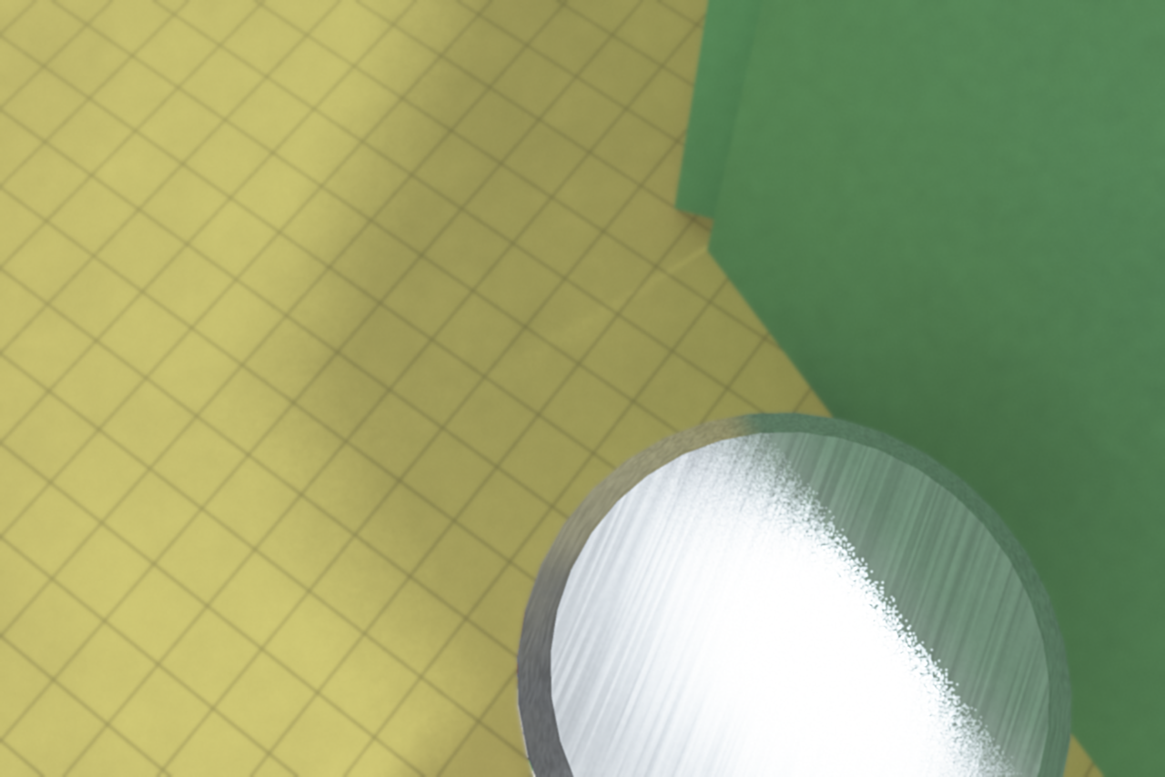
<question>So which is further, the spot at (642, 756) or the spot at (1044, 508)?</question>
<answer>the spot at (1044, 508)</answer>
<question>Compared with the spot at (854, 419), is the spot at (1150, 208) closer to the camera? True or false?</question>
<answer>true</answer>
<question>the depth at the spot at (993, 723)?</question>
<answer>6.1 inches</answer>
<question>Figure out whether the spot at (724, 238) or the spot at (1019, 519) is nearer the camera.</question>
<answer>the spot at (1019, 519)</answer>
